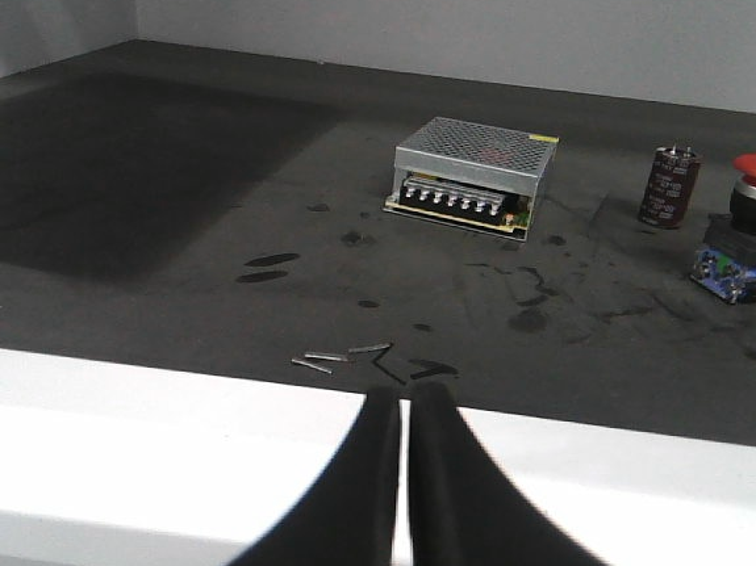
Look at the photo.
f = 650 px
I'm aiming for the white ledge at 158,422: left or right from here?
The side of the gripper that the white ledge at 158,422 is on is the left.
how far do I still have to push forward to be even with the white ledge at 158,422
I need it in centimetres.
Along the tool axis, the white ledge at 158,422 sits beyond the tool tip by 7.8 centimeters.
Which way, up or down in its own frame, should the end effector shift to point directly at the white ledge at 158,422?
In the gripper frame, the vertical direction toward the white ledge at 158,422 is down.
